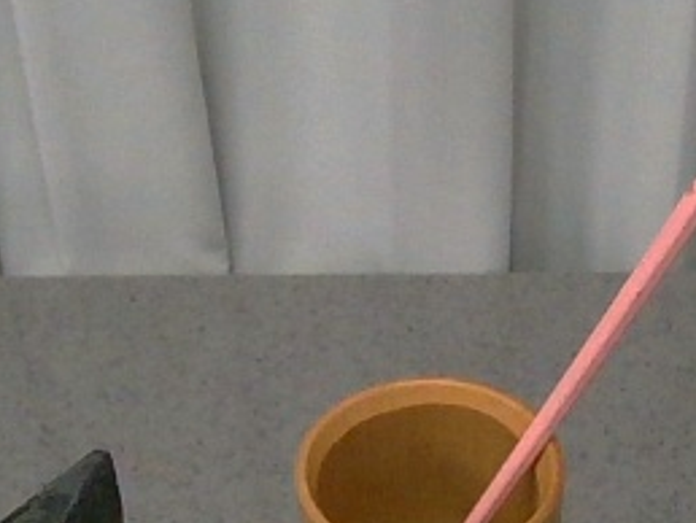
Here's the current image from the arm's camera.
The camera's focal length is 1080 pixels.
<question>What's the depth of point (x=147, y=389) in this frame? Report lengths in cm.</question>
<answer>about 56.7 centimeters</answer>
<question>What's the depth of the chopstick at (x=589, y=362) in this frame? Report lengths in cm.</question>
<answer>about 30.7 centimeters</answer>
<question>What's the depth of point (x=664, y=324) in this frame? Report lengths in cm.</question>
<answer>about 59.2 centimeters</answer>
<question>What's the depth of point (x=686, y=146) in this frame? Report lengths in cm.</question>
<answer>about 60.9 centimeters</answer>
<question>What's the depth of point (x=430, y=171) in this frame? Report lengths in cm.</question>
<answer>about 61.4 centimeters</answer>
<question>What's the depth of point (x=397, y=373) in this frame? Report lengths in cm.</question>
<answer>about 56.8 centimeters</answer>
